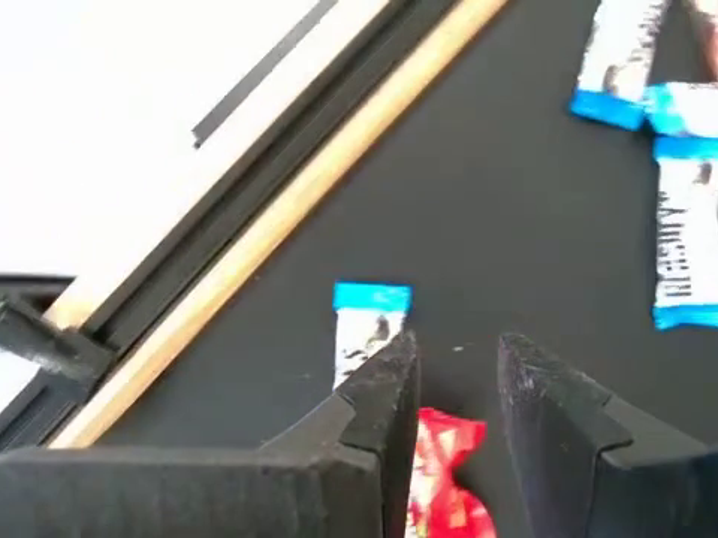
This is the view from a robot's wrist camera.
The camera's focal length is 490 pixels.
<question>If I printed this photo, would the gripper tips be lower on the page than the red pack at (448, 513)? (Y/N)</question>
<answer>N</answer>
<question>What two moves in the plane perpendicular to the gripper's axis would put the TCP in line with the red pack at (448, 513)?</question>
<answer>2mm right, then 114mm down</answer>
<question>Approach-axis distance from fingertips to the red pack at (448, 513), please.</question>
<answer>approximately 65mm</answer>
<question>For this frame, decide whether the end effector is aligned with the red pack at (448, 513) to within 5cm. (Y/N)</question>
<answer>N</answer>
